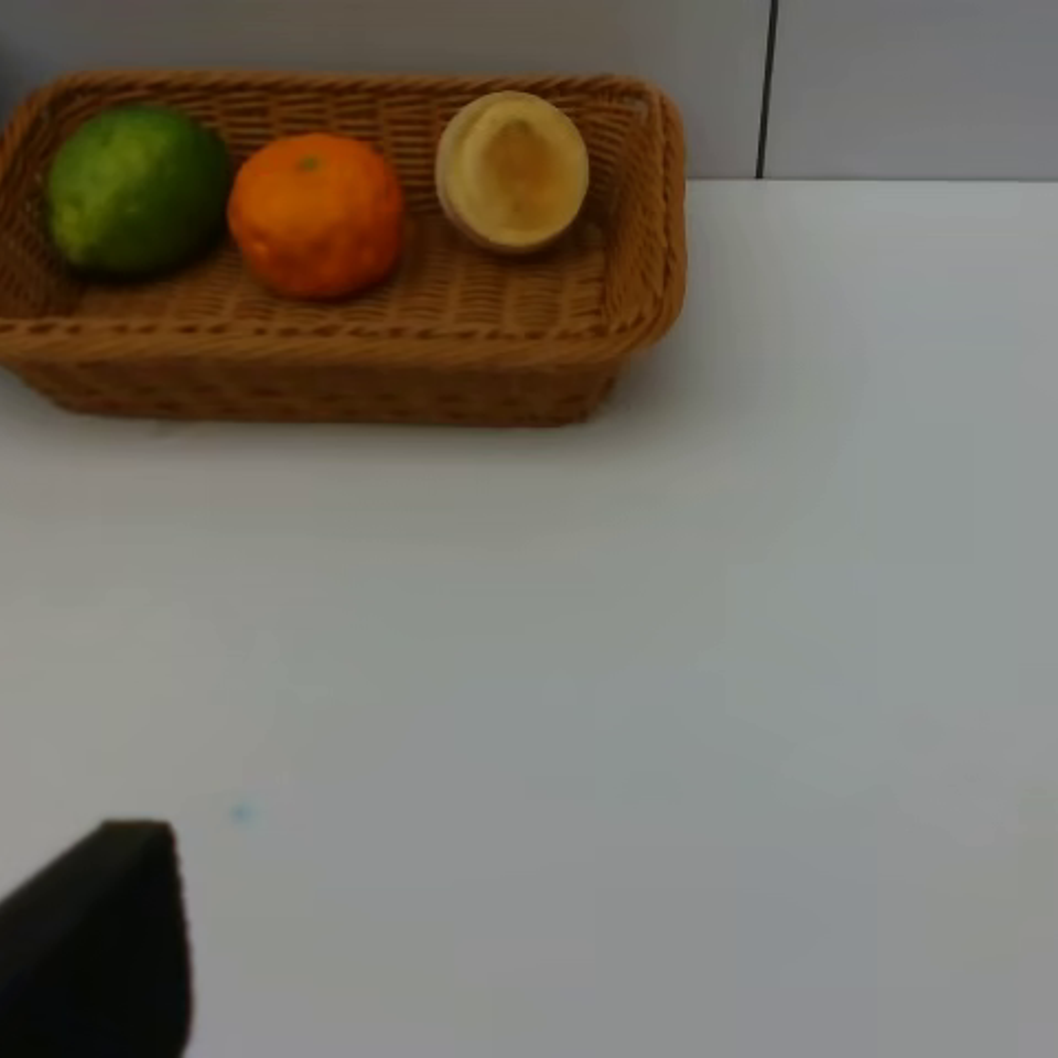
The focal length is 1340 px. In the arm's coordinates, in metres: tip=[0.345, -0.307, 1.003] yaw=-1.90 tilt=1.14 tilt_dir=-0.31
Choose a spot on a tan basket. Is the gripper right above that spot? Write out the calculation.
Tan basket: pixel (333, 355)
Spot straight below the gripper: below the image
Offset right in the image ≈ -0.102 m
Offset up in the image ≈ 0.356 m
Image right, in the arm's axes = (cos(yaw), sin(yaw)) = (cos(-1.90), sin(-1.90)) = (-0.323, -0.946)
Image up, in the arm's axes = (-sin(yaw), cos(yaw)) = (0.946, -0.323)
Move = offset right · image right + offset up · image up = -0.102 · (-0.323, -0.946) + 0.356 · (0.946, -0.323) = (0.370, -0.018) m
Target = tip + move = (0.345, -0.307) + (0.370, -0.018) = (0.715, -0.325) m
Length of the move = √(0.370² + (-0.018)²) = 0.370 m
Lined up (within 0.02 m)? 0.370 ≥ 0.02, so no
